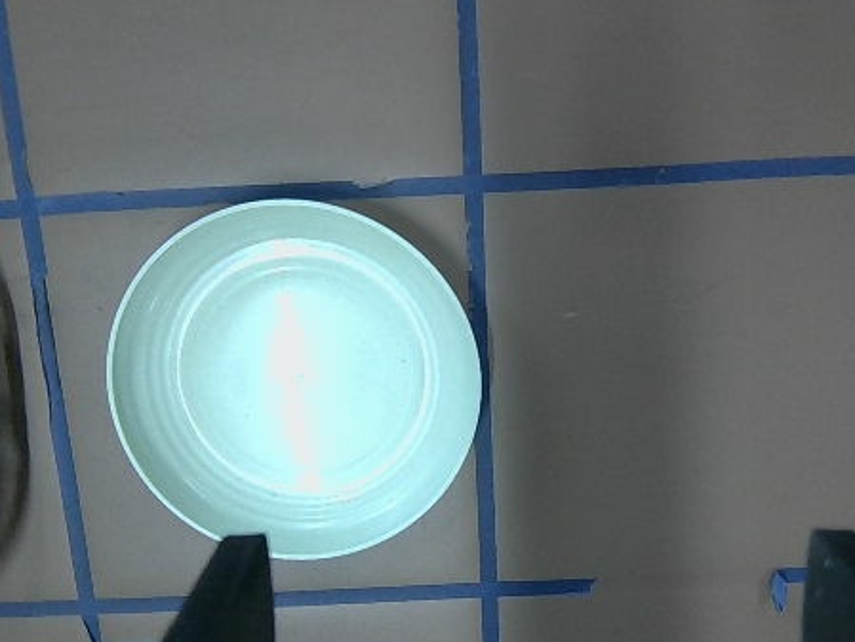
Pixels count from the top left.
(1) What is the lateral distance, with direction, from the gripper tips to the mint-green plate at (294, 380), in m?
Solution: From here, 0.117 metres left.
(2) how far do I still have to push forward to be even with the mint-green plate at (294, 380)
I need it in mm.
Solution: That'd be 325 millimetres.
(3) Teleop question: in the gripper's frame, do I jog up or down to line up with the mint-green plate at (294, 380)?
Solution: Go down.
